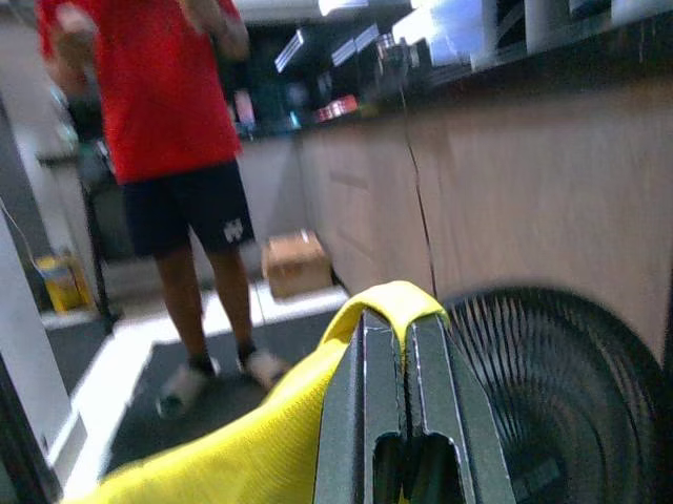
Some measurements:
Q: What's the range from the camera to the yellow cloth at column 264, row 431, in cm?
A: 10.4 cm
Q: How far away from the viewer does the point at column 609, row 205 sit, in cm?
A: 51.4 cm
Q: Does the point at column 505, row 407 fall at a range of less than 80 cm from the camera?
A: yes
Q: How far from the point at column 383, row 371 is the point at column 620, row 266, in cm?
A: 54.5 cm
Q: The point at column 568, row 234 is how far from the camera, in cm?
A: 58.7 cm
